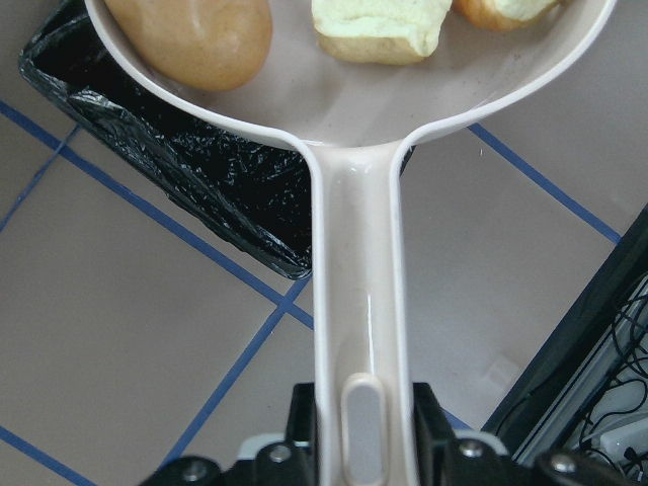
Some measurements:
(1) Estimate the camera's range to the surface at (58, 327).
A. 412mm
B. 101mm
C. 831mm
D. 204mm
Solution: A. 412mm
(2) Estimate the camera's range to the surface at (430, 328).
A. 210mm
B. 446mm
C. 47mm
D. 99mm
Solution: B. 446mm
(3) Estimate the camera's range to the surface at (621, 383).
A. 705mm
B. 1149mm
Solution: B. 1149mm
(4) Estimate the camera's range to the surface at (490, 134).
A. 278mm
B. 1084mm
C. 689mm
D. 437mm
Solution: D. 437mm
(5) Estimate the camera's range to the surface at (132, 326).
A. 418mm
B. 192mm
Solution: A. 418mm
(6) Estimate the camera's range to the surface at (584, 89).
A. 443mm
B. 211mm
Solution: A. 443mm
(7) Straight-line distance, the surface at (430, 328) to the surface at (58, 327)?
A. 336mm
B. 89mm
C. 173mm
D. 652mm
Solution: A. 336mm
